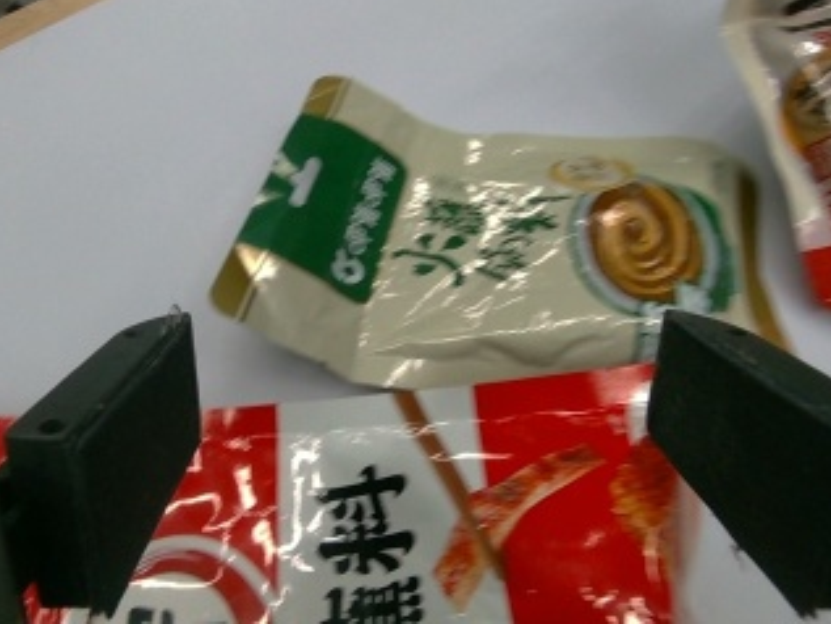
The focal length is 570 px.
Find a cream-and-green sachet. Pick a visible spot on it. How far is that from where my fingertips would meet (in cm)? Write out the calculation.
Where the fingertips would meet: pixel (410, 347), depth ≈ 11.4 cm
Cream-and-green sachet: pixel (452, 258), depth ≈ 20.1 cm
Ahead = object depth − fingertip depth = 20.1 − 11.4 = 8.7 cm
Right of the fingertips ≈ 2.2 cm
Down from the fingertips ≈ -2.6 cm
Distance = √(ahead² + right² + down²) = √(8.7² + 2.2² + (-2.6)²) = 9.3 cm
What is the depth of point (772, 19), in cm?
19.0
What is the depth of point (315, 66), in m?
0.287
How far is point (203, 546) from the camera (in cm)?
15.4
